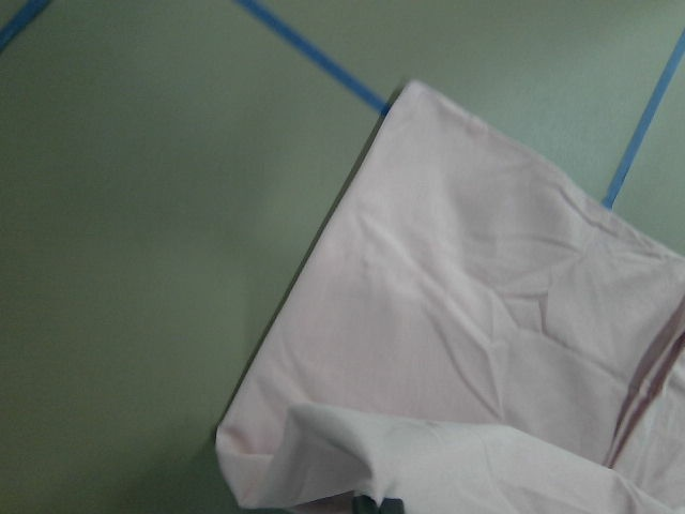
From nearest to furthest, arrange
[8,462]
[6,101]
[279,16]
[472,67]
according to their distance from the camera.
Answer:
1. [8,462]
2. [6,101]
3. [279,16]
4. [472,67]

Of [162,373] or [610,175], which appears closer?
[162,373]

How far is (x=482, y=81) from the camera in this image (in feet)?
1.242

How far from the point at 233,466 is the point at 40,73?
0.872 ft

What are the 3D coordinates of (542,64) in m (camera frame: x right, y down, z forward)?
(0.158, -0.155, 0.395)

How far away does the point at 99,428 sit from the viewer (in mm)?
287

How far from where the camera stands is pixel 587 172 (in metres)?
0.394

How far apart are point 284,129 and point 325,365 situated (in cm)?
16.0

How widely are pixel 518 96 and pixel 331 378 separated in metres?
0.257

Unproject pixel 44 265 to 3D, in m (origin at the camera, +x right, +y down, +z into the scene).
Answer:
(-0.174, 0.003, 0.290)

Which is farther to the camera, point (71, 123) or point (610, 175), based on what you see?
point (610, 175)

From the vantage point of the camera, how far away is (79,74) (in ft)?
1.006

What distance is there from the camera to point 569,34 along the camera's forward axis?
0.405 metres

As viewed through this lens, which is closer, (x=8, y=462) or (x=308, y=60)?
(x=8, y=462)

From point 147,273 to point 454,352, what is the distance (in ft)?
0.688

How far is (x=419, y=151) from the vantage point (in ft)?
1.177

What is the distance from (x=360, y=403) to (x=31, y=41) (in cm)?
30.4

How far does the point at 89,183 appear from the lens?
30.2 cm

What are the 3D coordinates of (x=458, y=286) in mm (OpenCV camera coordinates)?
(82, 19, 356)

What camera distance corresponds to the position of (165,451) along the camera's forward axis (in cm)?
29.5

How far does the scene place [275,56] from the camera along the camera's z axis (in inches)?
13.38

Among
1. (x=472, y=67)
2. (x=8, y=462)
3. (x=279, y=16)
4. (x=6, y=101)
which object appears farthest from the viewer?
(x=472, y=67)

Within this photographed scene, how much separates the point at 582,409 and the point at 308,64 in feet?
1.043
